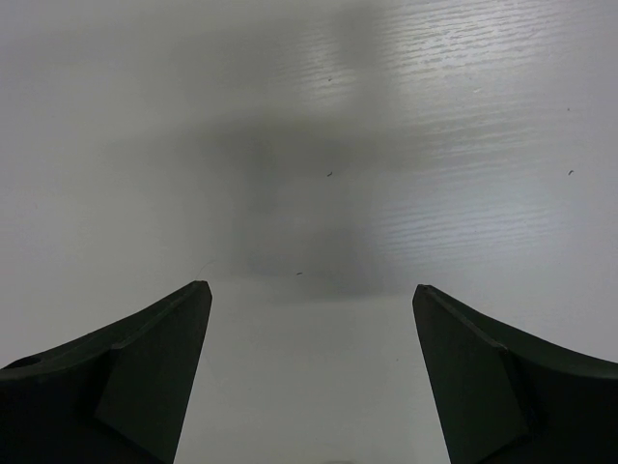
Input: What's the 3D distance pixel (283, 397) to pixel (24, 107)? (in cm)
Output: 25.0 centimetres.
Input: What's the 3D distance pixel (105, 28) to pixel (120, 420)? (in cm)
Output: 18.9 centimetres.
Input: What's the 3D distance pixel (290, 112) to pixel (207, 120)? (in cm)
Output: 4.5 centimetres.
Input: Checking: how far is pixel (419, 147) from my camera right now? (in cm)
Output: 19.7 centimetres.
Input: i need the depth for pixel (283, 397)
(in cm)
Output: 28.6 centimetres.
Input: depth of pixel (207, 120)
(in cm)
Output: 20.2 centimetres.
